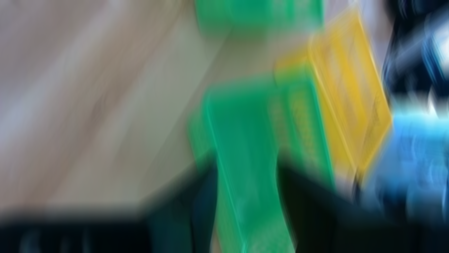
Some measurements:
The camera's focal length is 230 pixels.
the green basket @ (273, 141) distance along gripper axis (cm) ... 12.3
